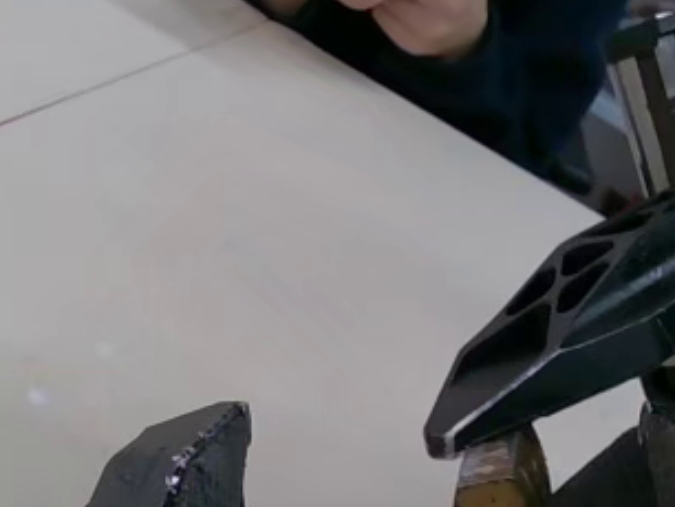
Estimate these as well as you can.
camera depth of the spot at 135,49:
496 mm.
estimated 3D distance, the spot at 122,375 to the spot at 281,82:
324 mm.
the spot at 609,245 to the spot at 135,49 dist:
412 mm.
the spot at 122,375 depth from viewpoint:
270 mm.
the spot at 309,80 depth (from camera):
590 mm.
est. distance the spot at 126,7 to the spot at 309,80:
122 mm.
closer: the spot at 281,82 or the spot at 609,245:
The spot at 609,245.
